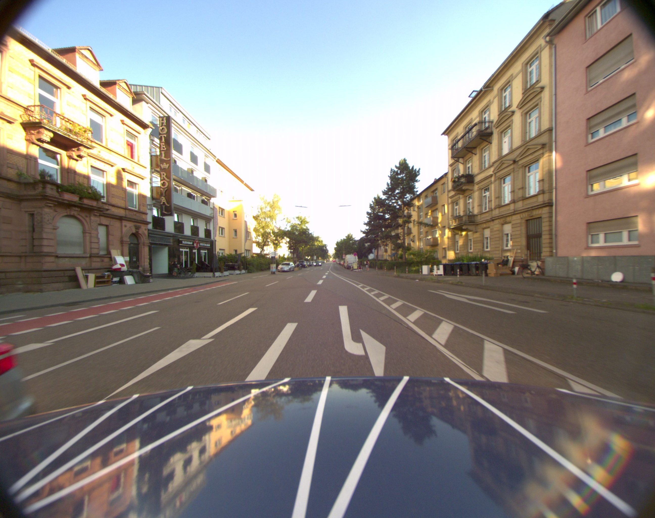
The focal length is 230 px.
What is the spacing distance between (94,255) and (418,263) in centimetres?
2758

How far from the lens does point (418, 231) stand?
38430 mm

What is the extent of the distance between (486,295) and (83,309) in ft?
57.8

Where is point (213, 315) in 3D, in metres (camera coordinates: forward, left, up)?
(7.37, 3.69, -1.73)

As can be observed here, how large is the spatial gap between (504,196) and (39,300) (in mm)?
29785

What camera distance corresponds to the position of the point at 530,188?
1658 centimetres

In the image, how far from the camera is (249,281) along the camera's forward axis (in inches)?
758

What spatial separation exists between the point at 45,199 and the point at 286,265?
995 inches

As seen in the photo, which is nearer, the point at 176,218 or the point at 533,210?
the point at 533,210

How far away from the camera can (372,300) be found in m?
9.34

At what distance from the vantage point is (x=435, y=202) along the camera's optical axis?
3065 centimetres

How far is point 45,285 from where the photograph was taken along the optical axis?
1156cm

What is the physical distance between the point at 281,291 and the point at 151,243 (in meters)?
15.1

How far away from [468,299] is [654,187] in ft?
32.0

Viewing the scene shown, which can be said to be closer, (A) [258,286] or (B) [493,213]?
(A) [258,286]

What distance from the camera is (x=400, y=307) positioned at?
797cm

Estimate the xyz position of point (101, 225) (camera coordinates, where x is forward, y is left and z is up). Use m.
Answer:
(15.83, 15.64, 2.45)

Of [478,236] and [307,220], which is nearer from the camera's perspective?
[478,236]

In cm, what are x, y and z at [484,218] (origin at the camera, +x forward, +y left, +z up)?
(2150, -1456, 403)

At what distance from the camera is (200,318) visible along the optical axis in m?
7.11

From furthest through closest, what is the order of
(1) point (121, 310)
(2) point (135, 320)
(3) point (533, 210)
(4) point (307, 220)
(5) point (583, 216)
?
(4) point (307, 220) > (3) point (533, 210) > (5) point (583, 216) > (1) point (121, 310) > (2) point (135, 320)

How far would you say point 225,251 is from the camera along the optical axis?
33.6 metres

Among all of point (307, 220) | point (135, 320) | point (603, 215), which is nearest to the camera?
point (135, 320)
